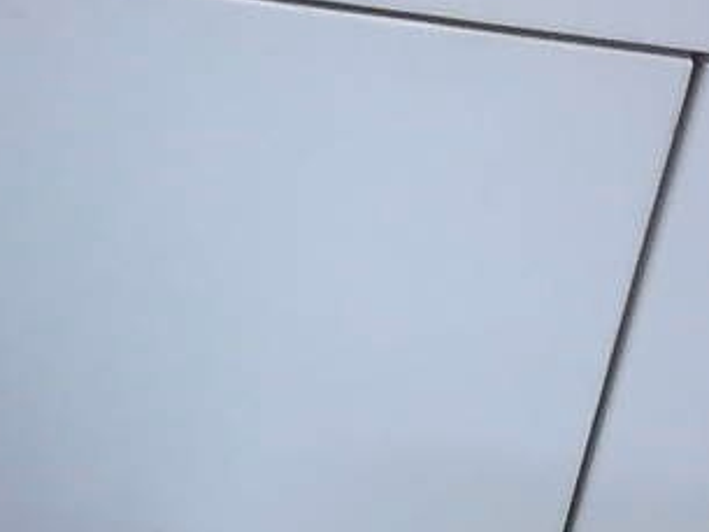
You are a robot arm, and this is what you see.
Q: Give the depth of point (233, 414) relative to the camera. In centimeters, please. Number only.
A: 31
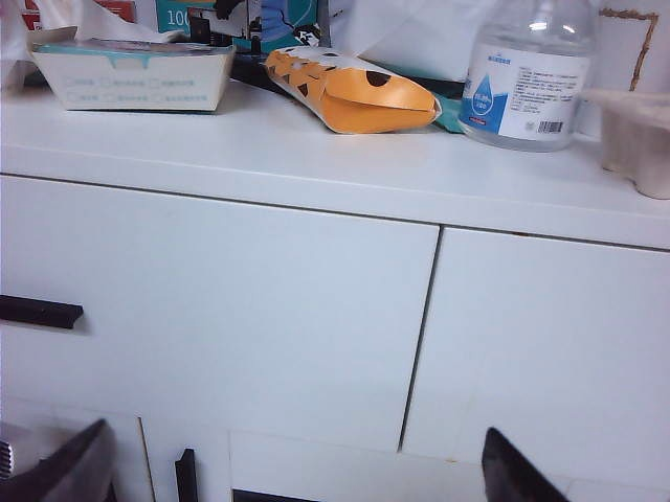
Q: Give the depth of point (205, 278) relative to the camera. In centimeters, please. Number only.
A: 29
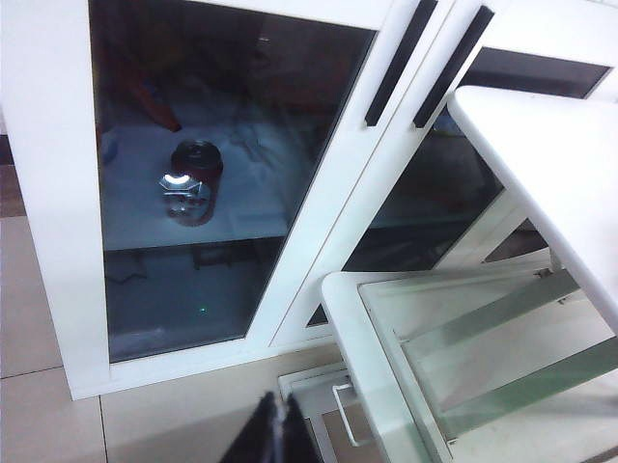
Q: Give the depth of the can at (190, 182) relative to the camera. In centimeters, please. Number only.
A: 58
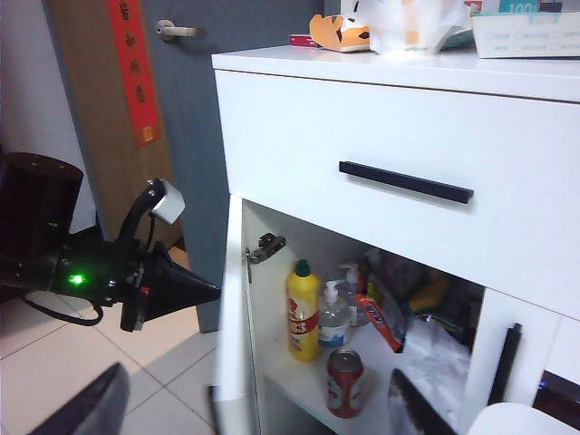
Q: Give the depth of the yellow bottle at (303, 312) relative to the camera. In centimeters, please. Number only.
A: 80
